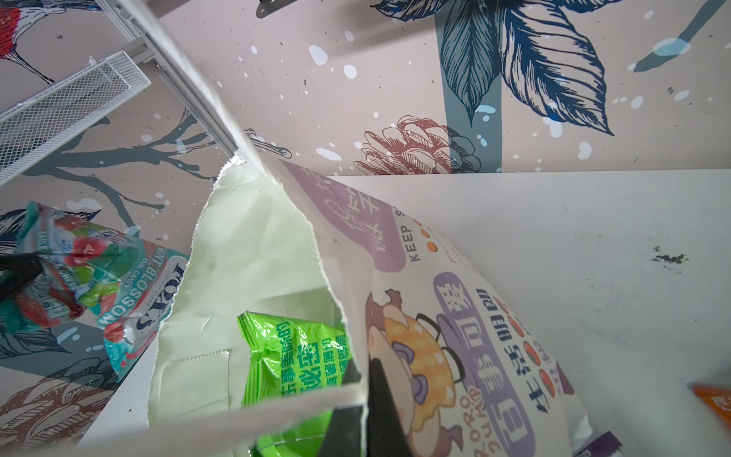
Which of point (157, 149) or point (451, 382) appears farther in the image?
point (157, 149)

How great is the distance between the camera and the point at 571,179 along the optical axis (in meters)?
0.397

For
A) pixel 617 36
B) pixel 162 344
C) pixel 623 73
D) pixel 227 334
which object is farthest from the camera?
pixel 623 73

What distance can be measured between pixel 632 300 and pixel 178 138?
0.835 m

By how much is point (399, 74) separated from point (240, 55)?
0.319 meters

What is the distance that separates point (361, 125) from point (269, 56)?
205 mm

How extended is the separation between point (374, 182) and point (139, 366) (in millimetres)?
569

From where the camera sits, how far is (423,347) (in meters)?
0.115

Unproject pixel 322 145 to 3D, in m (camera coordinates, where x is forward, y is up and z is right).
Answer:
(0.599, 0.173, -0.098)

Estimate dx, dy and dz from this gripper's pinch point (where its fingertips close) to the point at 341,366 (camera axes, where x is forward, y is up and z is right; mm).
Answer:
(84, -42, -15)

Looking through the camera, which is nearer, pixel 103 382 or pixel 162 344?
pixel 162 344

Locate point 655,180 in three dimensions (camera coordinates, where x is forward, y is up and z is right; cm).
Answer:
(35.0, 5.6, 39.9)

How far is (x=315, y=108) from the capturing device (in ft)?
1.737

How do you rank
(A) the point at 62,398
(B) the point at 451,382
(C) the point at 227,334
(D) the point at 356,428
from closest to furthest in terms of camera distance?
(D) the point at 356,428 < (B) the point at 451,382 < (C) the point at 227,334 < (A) the point at 62,398

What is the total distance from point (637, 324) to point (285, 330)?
1.170ft

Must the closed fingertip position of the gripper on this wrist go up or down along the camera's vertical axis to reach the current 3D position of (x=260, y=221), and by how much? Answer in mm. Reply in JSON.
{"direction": "up", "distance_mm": 53}

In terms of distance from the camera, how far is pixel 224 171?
142 millimetres

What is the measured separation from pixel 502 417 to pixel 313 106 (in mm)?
542

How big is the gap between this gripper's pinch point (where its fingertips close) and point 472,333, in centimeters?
7.9

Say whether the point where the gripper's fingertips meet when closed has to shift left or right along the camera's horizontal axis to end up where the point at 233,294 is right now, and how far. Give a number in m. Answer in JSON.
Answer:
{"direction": "left", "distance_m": 0.097}

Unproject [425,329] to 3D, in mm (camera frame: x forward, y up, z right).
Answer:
(123, -47, 29)

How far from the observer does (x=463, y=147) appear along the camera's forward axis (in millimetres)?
468

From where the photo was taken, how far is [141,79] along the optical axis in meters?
0.442

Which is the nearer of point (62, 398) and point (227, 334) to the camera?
point (227, 334)

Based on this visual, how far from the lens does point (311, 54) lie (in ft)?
1.473

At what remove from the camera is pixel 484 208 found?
42.1 centimetres

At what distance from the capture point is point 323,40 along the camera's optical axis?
423 mm
